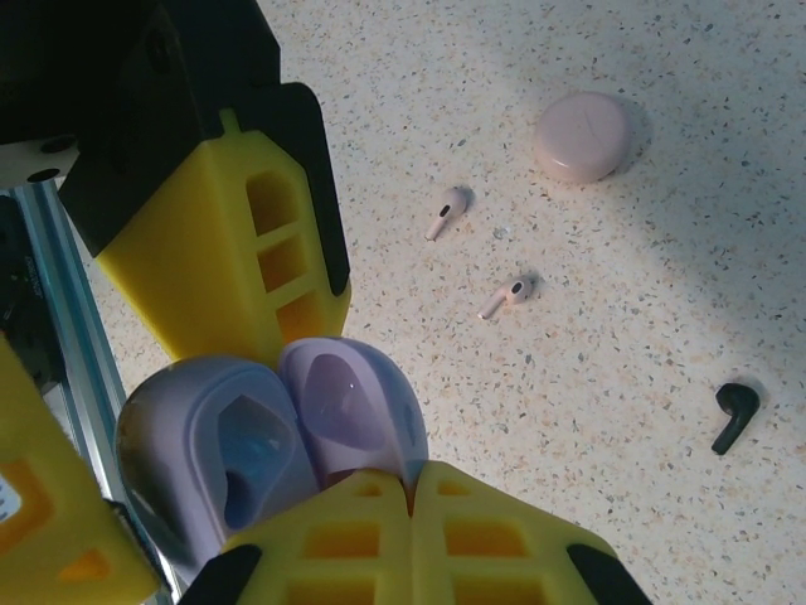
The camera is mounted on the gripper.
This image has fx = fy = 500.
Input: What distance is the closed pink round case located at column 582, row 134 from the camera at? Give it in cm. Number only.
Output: 25.3
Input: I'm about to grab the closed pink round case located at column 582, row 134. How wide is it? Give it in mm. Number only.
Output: 48
